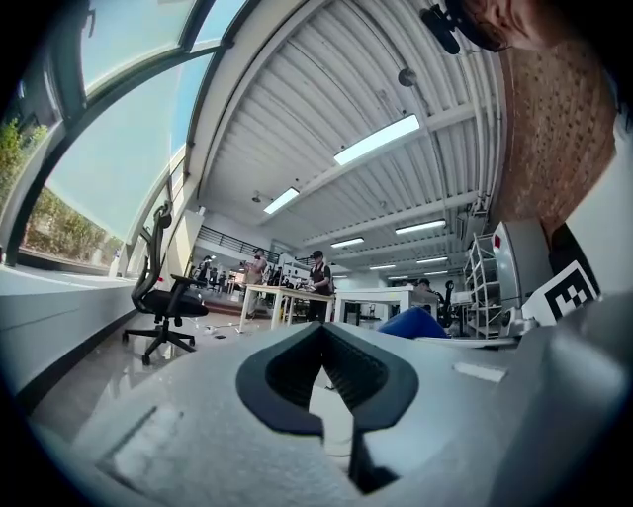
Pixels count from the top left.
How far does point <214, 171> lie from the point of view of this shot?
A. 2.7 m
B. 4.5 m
A. 2.7 m
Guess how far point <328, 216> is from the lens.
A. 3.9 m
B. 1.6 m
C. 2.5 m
A. 3.9 m
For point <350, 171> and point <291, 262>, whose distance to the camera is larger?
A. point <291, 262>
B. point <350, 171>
A. point <291, 262>
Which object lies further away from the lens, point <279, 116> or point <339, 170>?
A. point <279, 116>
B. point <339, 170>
B. point <339, 170>
